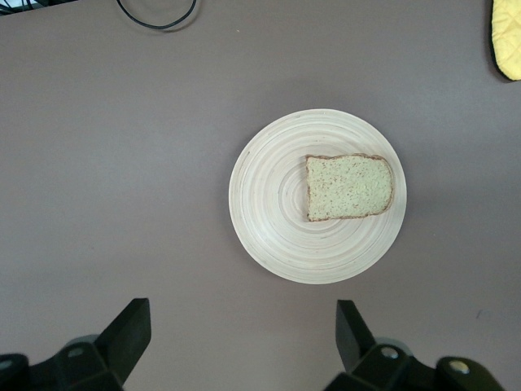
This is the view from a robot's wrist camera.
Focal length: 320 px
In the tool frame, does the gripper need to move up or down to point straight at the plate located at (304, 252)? Down
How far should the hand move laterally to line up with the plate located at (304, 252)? Right by 3.4 in
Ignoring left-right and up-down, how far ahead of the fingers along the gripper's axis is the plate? 16.2 in
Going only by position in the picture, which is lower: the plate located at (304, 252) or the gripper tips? The gripper tips
